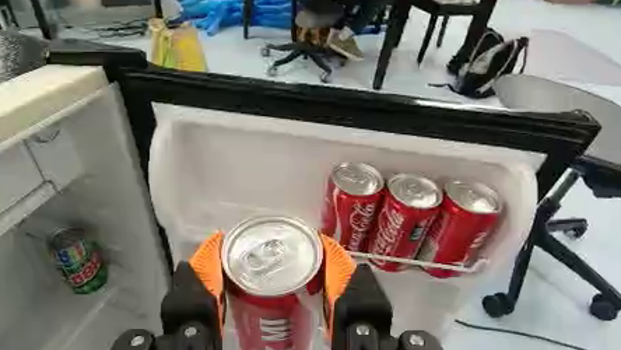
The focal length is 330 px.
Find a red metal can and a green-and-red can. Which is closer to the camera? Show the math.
Red metal can: pixel (273, 332), depth ≈ 18.9 cm
Green-and-red can: pixel (76, 262), depth ≈ 52.5 cm
Compare the depths: 18.9 < 52.5
Answer: red metal can
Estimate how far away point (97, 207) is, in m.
0.51
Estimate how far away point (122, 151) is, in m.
0.41
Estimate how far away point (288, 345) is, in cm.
20.1
